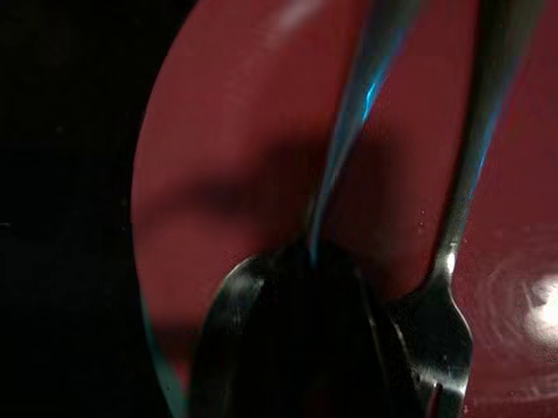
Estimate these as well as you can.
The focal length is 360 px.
**Question:** Say the depth of the pink plate at column 227, row 158. Answer in inches. Number only.
**Answer:** 4.5

**Question:** Depth estimate for the spot at pixel column 187, row 212, please. Answer in inches. Number only.
**Answer:** 4.5

**Question:** Is the fork at column 440, row 335 out past 7 inches from the camera?
**Answer:** Nope

**Question:** The spot at pixel column 151, row 299 vs the spot at pixel column 527, row 256, which is nearer the lens?
**Answer:** spot at pixel column 527, row 256

**Question:** Depth reading at the spot at pixel column 471, row 100? Answer in inches. Number only.
**Answer:** 3.8

**Question:** Where along the depth axis is the spot at pixel column 518, row 380, counting from the camera? Answer in inches. Number only.
**Answer:** 3.9

